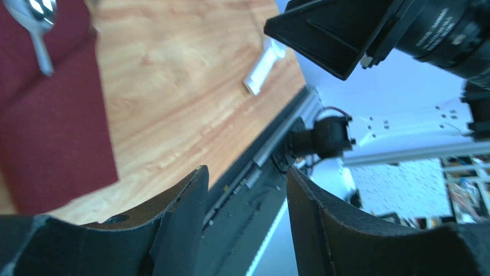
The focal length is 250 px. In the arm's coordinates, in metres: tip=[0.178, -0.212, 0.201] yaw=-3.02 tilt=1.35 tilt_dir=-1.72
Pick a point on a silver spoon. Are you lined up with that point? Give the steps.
Silver spoon: at (35, 12)
Spot straight below the gripper: (109, 195)
Error right in the image ≈ -0.107 m
Error up in the image ≈ 0.150 m
Image right, in the arm's axes = (cos(yaw), sin(yaw)) = (cos(-3.02), sin(-3.02)) = (-0.993, -0.121)
Image up, in the arm's axes = (-sin(yaw), cos(yaw)) = (0.121, -0.993)
Move = error right × image right + error up × image up = -0.107 × (-0.993, -0.121) + 0.150 × (0.121, -0.993) = (0.124, -0.136) m
New position = tip + move = (0.178, -0.212) + (0.124, -0.136) = (0.302, -0.348) m
Distance to move = √(0.124² + (-0.136)²) = 0.184 m
Lined up (within 0.02 m)? 0.184 ≥ 0.02, so no
